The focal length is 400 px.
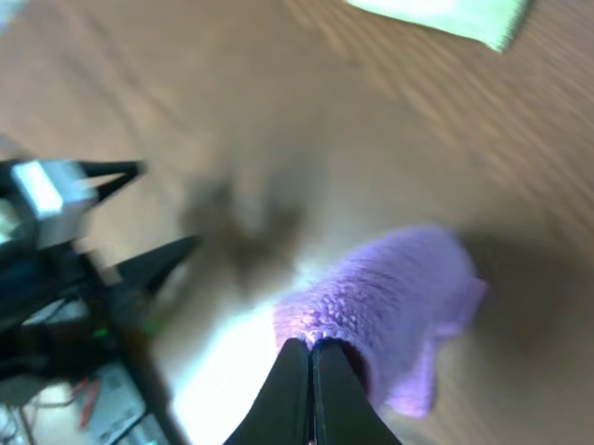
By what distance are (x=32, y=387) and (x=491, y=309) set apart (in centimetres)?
39.9

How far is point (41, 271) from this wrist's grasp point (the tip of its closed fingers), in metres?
0.262

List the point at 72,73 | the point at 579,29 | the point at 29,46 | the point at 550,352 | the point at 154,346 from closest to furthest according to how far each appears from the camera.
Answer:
the point at 550,352 < the point at 579,29 < the point at 154,346 < the point at 72,73 < the point at 29,46

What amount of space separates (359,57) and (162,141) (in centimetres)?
24.8

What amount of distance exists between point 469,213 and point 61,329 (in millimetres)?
402

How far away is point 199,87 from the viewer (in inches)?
18.97

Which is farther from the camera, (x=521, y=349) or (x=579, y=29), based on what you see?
(x=579, y=29)

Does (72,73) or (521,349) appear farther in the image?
(72,73)

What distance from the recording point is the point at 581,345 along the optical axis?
0.305 m

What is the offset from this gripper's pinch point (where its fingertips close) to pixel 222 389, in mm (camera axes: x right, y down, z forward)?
(-74, 130, 300)

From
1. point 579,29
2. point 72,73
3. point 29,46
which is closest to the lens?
point 579,29

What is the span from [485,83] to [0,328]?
439 millimetres

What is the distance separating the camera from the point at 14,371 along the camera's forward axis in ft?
1.064

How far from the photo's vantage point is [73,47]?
1.881 feet

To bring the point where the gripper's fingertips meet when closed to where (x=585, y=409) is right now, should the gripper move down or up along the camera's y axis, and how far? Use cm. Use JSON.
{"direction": "down", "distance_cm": 10.7}

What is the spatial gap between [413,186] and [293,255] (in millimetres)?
133

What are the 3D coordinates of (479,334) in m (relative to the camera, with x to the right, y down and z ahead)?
(0.152, 0.093, 0.330)

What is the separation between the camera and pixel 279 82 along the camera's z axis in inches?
17.53

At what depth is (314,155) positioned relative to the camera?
413 mm

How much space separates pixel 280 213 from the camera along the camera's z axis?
1.353ft

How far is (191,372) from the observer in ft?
1.343

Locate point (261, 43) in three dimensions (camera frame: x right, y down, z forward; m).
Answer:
(-0.041, -0.208, 0.465)

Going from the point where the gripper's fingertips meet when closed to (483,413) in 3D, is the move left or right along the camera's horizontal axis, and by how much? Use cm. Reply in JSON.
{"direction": "right", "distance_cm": 14.8}

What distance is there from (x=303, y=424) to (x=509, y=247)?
1.066 feet

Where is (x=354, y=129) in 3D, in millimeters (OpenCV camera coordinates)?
(58, -94, 404)

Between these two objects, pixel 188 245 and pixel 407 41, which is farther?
pixel 407 41

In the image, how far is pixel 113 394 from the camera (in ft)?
1.298
